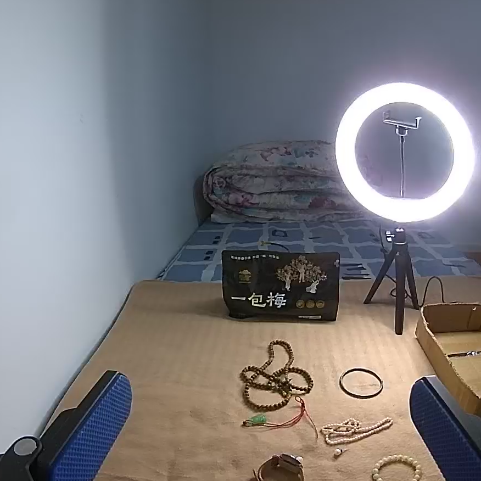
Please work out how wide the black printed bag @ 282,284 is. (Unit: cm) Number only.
12.9
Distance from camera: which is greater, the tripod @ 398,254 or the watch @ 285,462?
tripod
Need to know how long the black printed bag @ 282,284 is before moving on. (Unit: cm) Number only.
23.3
